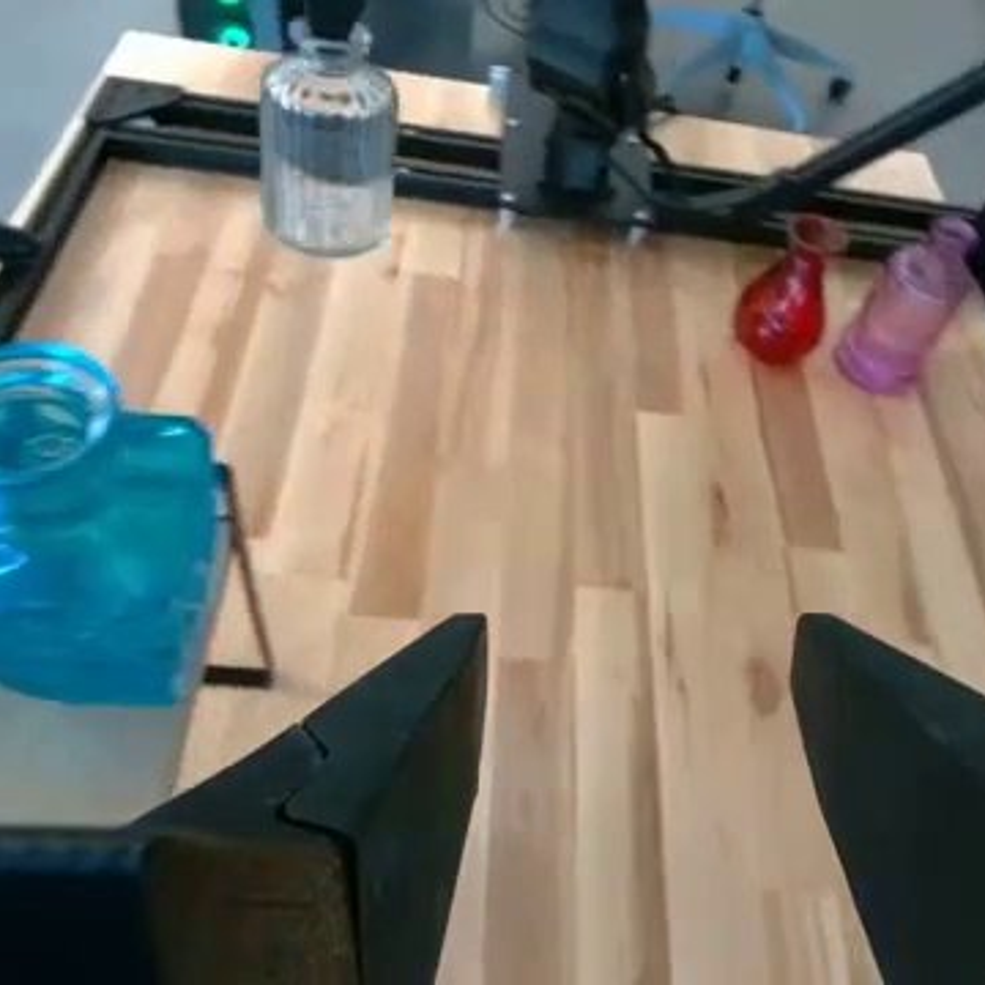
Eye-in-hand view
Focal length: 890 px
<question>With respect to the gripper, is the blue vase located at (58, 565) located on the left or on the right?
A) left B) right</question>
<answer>A</answer>
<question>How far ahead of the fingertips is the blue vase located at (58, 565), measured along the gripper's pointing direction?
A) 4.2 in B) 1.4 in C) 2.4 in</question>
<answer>A</answer>
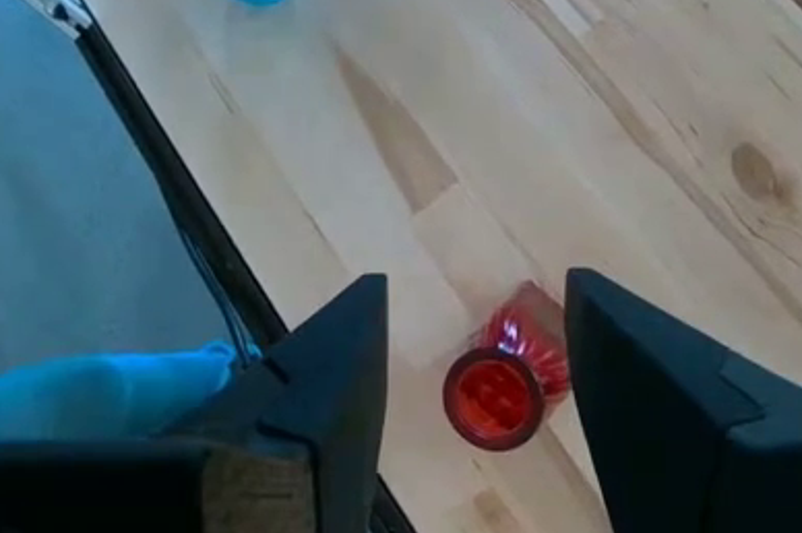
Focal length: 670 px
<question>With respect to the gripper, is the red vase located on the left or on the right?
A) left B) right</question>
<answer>B</answer>
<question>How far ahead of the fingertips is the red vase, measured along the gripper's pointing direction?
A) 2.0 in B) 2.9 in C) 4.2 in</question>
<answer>C</answer>
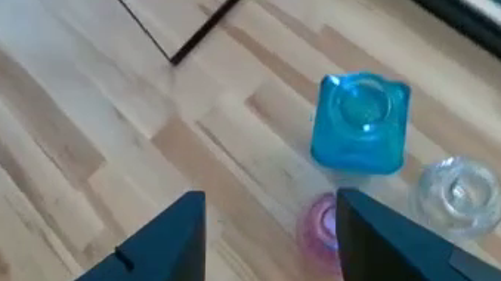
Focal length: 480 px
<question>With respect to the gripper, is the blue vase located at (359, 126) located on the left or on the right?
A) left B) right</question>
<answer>B</answer>
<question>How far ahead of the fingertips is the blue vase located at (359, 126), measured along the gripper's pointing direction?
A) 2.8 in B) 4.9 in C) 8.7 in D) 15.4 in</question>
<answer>C</answer>
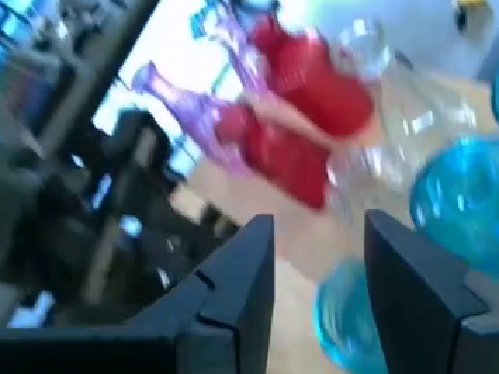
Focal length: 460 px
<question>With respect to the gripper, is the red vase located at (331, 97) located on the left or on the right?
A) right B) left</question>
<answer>A</answer>
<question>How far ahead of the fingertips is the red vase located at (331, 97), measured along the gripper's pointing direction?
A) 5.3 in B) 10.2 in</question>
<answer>B</answer>
